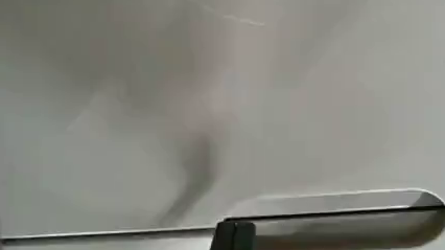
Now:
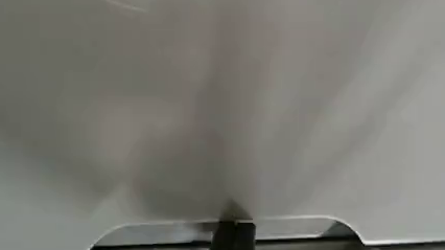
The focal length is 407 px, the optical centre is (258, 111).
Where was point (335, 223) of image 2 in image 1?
[423, 194]
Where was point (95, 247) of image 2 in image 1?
[223, 219]
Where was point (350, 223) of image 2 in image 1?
[437, 195]
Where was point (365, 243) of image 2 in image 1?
out of view
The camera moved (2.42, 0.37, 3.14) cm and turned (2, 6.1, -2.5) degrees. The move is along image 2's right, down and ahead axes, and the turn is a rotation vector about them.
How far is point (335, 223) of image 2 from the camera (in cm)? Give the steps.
In image 1: (423, 194)
Lens distortion: small
With the camera's turn undone = (423, 194) rotated by (-2, -6.1, 2.5) degrees = (372, 212)
Shift in x = 372 - 335 = 37 px
Pixels from centre = 372 - 258 = 114 px
Depth = (focal length * move right - pixels from centre * move ahead) / shift = (407 * 2.42 - 114 * 3.14) / 37 = (984.94 - 357.96) / 37 = 626.98 / 37 = 16.9 cm
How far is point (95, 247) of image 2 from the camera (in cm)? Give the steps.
In image 1: (223, 219)
Lens distortion: small
With the camera's turn undone = (223, 219) rotated by (-2, -6.1, 2.5) degrees = (173, 234)
Shift in x = 173 - 95 = 78 px
Pixels from centre = 173 - 258 = -85 px
Depth = (focal length * move right - pixels from centre * move ahead) / shift = (407 * 2.42 - (-85) * 3.14) / 78 = (984.94 - (-266.9)) / 78 = 1251.84 / 78 = 16.0 cm
